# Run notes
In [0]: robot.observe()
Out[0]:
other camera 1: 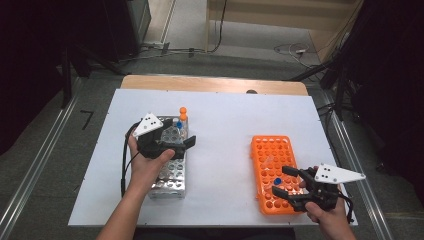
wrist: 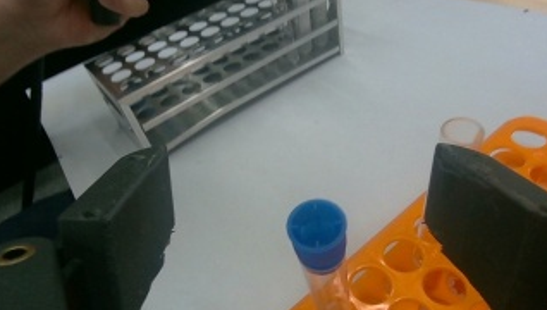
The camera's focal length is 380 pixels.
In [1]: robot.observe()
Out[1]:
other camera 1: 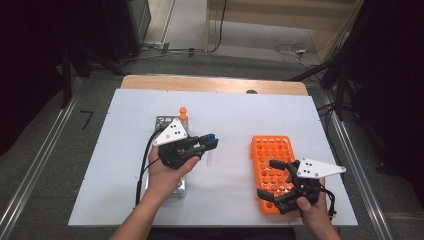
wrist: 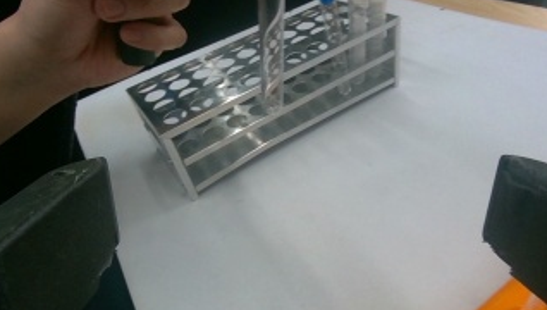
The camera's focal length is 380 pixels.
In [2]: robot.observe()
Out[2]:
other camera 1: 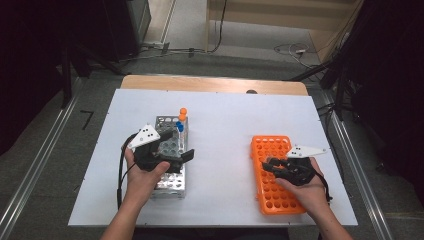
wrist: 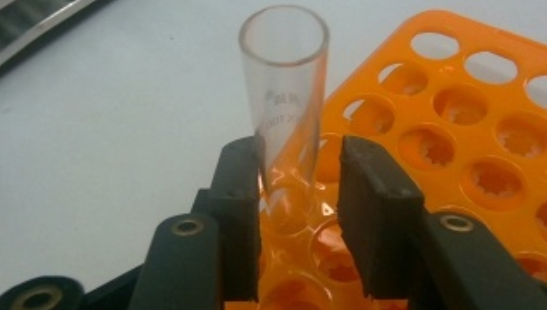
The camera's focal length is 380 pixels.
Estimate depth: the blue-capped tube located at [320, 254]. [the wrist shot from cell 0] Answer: 9.6 cm
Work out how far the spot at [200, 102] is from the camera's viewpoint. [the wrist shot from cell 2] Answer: 21.6 cm
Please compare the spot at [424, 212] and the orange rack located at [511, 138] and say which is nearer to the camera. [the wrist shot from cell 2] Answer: The spot at [424, 212]
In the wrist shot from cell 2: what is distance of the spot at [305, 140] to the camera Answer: 7.9 cm
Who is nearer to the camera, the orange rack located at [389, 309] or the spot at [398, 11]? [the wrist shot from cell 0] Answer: The orange rack located at [389, 309]
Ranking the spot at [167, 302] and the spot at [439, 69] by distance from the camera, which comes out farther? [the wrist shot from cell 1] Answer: The spot at [439, 69]
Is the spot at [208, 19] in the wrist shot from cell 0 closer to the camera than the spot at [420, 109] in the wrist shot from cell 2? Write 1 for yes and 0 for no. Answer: 0
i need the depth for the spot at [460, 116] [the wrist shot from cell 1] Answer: 33.9 cm
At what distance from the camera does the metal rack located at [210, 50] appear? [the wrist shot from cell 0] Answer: 33.1 cm
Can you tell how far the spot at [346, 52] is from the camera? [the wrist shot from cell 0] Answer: 42.9 cm
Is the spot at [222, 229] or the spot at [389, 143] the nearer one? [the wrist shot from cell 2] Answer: The spot at [222, 229]
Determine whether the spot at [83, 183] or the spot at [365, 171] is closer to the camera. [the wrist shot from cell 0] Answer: The spot at [365, 171]
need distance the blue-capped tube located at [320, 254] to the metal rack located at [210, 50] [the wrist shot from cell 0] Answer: 27.0 cm
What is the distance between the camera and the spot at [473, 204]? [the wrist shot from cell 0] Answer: 8.3 cm
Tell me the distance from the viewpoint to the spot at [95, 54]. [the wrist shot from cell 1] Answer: 26.4 cm
